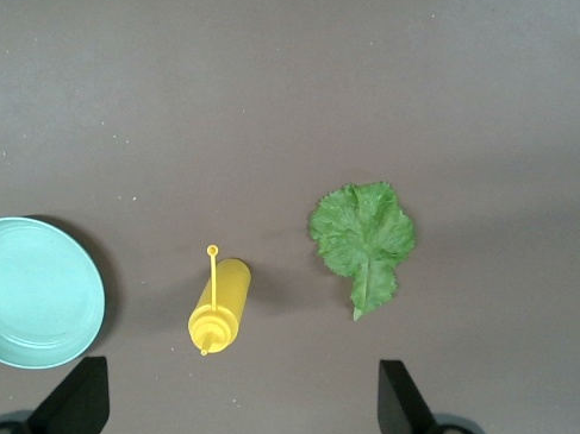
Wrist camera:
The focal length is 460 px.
Q: If this photo were printed on thin paper, held up to a light and viewed from the back, on which side would the mint green plate at pixel <25, 293> be: right or left?
A: Right.
Q: To guide a person at the camera from the leaf to the yellow squeeze bottle at pixel <216, 319>, do I say go left or right?
A: Left.
Q: If a sideways scanning beam hits the yellow squeeze bottle at pixel <216, 319> after the leaf, is it travelling toward the left or right?
A: Left.
Q: If this photo were rotated a quarter turn anticlockwise, which part would the mint green plate at pixel <25, 293> end up in, bottom or top?
A: Bottom.
